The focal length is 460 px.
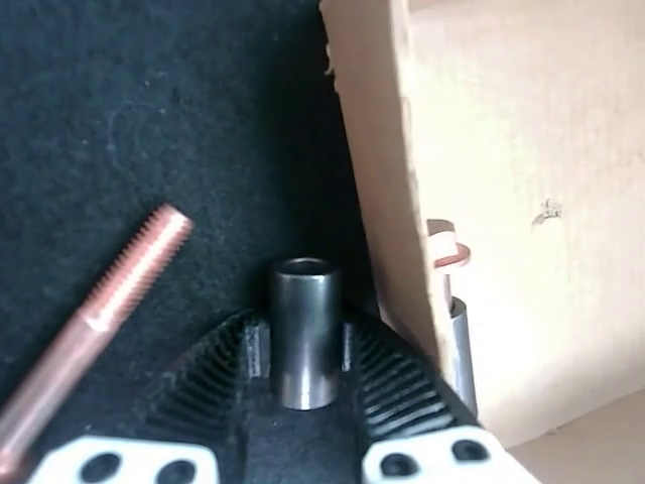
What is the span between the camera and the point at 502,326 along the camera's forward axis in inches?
6.14

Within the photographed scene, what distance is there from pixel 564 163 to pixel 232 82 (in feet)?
0.352

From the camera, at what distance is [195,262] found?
123mm

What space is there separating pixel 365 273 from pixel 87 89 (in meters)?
0.089

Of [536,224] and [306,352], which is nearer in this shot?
[306,352]

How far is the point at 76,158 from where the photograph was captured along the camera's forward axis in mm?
109

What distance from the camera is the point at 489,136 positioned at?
0.454 ft

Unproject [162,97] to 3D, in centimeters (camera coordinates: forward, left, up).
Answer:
(11.2, 3.8, 3.4)

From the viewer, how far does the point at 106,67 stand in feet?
0.351

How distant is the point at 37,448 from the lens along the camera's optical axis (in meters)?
0.121

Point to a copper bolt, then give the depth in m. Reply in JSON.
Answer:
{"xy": [102, 304], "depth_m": 0.112}

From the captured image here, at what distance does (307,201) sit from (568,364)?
0.116 m

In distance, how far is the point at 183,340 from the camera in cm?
12.7

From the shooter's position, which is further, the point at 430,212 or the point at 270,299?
the point at 430,212

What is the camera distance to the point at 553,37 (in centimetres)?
13.6

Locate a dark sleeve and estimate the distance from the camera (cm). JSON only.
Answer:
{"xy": [303, 304], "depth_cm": 11.3}

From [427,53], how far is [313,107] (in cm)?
3.5

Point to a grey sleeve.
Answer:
[463, 355]

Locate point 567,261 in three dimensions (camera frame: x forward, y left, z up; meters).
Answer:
(0.157, -0.085, -0.009)

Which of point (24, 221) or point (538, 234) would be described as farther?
point (538, 234)
